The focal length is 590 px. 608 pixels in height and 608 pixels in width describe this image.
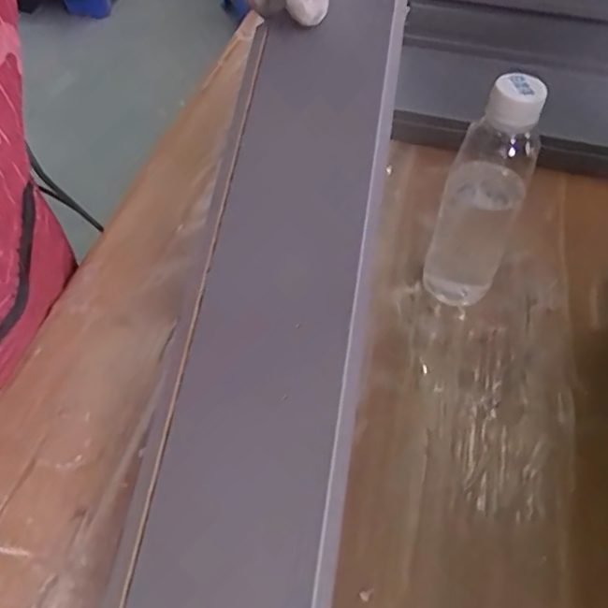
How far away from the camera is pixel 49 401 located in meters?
0.428

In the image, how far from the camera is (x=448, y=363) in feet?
1.479

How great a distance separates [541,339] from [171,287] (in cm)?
30.7

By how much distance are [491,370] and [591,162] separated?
0.274m

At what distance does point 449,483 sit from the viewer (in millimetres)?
397

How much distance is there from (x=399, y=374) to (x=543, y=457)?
0.374ft

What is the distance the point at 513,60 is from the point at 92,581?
0.643 m

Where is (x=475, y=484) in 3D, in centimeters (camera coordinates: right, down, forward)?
(11.6, 12.2, 39.6)

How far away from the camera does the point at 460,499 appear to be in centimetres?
39.0

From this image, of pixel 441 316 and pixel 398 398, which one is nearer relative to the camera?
pixel 398 398

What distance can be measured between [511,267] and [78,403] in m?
0.378

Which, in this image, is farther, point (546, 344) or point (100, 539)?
point (546, 344)

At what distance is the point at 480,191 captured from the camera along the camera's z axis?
1.430ft

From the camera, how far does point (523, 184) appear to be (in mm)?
408

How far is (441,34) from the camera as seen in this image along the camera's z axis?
71.8 centimetres

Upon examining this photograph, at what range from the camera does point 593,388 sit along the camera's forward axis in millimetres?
436

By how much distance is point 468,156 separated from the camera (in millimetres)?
408

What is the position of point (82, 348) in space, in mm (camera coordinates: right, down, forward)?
(-175, 35, 464)

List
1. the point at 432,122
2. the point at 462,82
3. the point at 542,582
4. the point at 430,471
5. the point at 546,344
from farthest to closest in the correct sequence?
the point at 462,82
the point at 432,122
the point at 546,344
the point at 430,471
the point at 542,582

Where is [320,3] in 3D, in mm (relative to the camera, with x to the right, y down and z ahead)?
(11, -203, 396)

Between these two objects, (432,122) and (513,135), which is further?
(432,122)

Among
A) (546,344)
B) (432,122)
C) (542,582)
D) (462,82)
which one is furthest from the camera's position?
(462,82)

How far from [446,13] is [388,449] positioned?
56.2 cm
